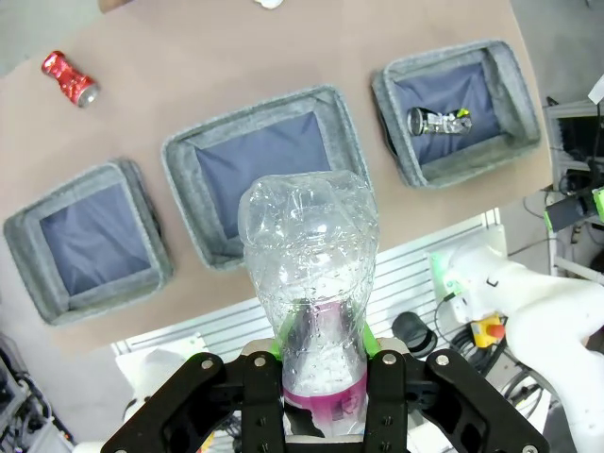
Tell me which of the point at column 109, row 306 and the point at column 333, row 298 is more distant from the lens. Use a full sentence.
When the point at column 109, row 306 and the point at column 333, row 298 are compared by camera distance, the farther is the point at column 109, row 306.

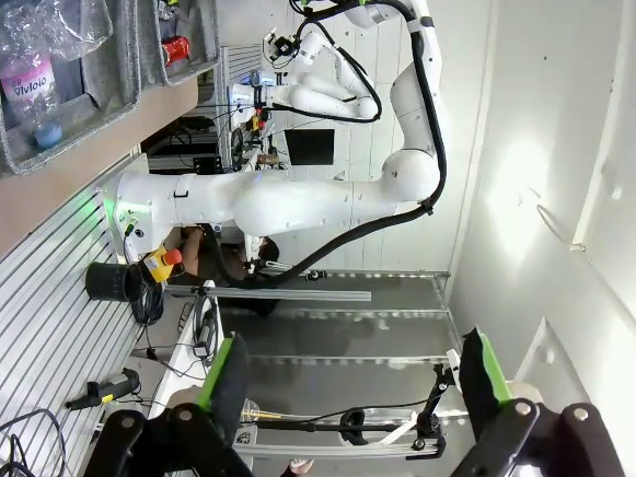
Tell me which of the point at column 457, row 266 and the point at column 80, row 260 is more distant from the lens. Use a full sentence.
When the point at column 457, row 266 and the point at column 80, row 260 are compared by camera distance, the farther is the point at column 457, row 266.

